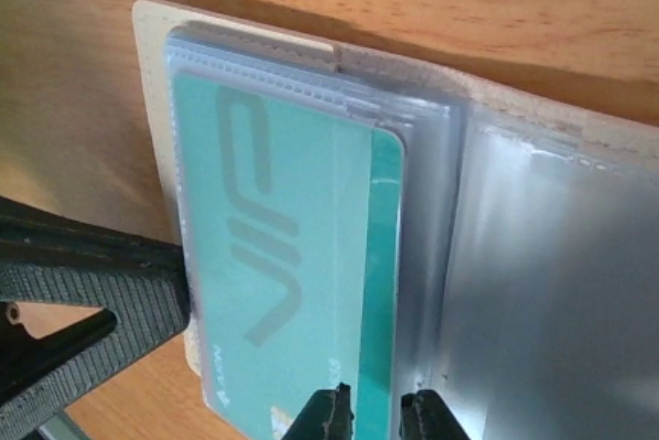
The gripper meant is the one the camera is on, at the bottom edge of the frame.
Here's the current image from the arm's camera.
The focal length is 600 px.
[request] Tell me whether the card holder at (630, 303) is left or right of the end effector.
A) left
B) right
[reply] B
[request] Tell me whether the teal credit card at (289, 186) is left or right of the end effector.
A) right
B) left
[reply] B
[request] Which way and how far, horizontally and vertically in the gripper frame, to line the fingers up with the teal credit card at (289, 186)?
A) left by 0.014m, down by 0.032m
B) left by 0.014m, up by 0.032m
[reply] B
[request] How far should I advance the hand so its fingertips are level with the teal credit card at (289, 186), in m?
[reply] 0.021m
